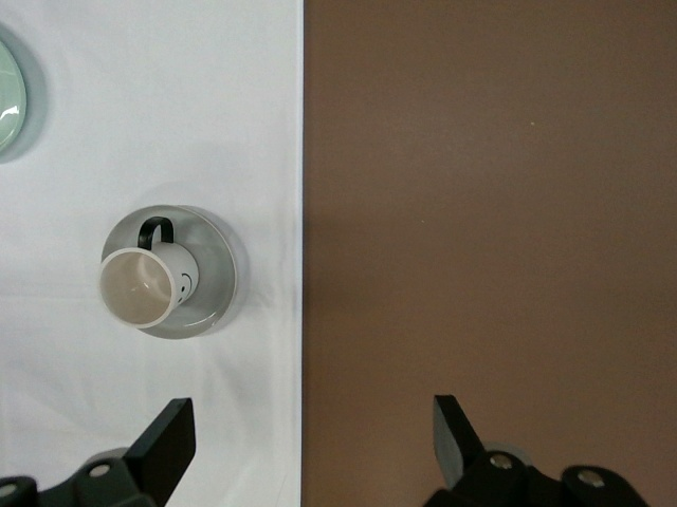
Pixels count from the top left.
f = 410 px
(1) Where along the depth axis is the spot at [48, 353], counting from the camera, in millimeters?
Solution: Approx. 597 mm
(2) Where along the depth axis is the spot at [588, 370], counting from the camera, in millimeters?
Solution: Approx. 551 mm
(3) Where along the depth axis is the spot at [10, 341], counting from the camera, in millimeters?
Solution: Approx. 598 mm
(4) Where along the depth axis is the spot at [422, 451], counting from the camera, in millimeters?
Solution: Approx. 590 mm
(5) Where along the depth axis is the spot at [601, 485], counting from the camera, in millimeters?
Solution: Approx. 92 mm
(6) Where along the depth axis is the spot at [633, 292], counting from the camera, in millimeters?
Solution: Approx. 528 mm
